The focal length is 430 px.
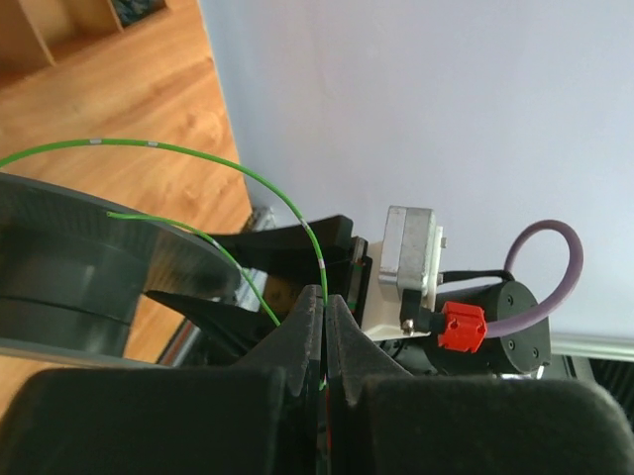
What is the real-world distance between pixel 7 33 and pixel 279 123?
46.3 centimetres

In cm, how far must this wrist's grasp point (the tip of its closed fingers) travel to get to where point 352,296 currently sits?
9.6

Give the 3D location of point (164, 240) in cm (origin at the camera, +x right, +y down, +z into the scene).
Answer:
(-7.6, 0.2, 21.6)

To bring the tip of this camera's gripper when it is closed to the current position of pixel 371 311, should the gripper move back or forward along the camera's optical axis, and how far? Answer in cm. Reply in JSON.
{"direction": "forward", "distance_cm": 7.7}

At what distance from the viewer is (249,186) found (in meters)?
0.80

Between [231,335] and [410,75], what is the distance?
0.51m

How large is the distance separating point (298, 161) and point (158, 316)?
1.238 ft

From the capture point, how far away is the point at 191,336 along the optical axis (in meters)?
0.57

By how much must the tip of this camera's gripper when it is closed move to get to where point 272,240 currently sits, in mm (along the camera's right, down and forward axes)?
(-30, -18, 118)

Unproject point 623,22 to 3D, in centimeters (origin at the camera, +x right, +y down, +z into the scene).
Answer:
(38.8, -27.3, 52.9)

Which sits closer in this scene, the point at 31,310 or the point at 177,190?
the point at 31,310

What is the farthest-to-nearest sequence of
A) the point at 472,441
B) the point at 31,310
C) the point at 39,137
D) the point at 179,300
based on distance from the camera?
the point at 39,137, the point at 179,300, the point at 31,310, the point at 472,441

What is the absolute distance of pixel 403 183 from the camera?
0.74m

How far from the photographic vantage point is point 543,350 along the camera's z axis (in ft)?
0.88

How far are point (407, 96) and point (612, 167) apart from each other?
0.33 meters

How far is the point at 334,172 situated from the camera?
29.88 inches

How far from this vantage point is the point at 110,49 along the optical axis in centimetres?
41.8

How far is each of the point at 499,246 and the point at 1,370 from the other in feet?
2.38

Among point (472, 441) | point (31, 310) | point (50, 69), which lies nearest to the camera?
point (472, 441)

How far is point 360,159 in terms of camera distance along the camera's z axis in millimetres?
731

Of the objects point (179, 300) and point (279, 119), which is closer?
point (179, 300)

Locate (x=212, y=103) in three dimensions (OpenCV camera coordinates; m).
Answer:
(-0.148, -0.190, 0.609)

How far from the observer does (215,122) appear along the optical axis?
61.9 centimetres

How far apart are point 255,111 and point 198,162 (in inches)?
7.60

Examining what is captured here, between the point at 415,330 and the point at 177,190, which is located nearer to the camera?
the point at 415,330

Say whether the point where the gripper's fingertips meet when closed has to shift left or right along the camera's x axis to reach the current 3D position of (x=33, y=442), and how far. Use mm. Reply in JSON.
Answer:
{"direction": "left", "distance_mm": 23}

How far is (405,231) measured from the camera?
208 millimetres
